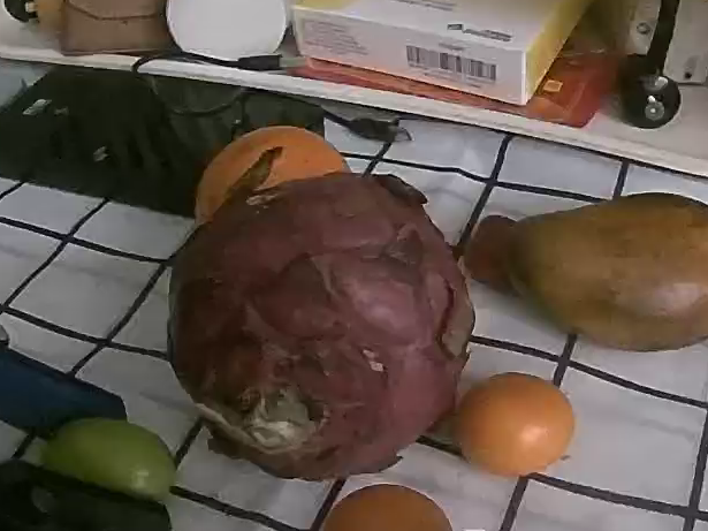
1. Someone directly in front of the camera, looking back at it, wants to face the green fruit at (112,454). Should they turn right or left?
right
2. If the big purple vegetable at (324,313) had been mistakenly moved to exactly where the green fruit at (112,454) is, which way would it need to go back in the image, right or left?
right
